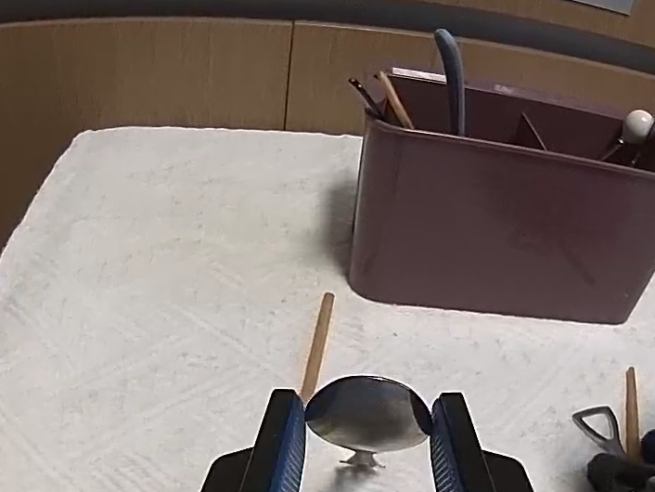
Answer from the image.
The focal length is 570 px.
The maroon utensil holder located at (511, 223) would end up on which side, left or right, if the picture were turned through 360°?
right
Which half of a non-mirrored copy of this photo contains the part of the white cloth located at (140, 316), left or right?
left
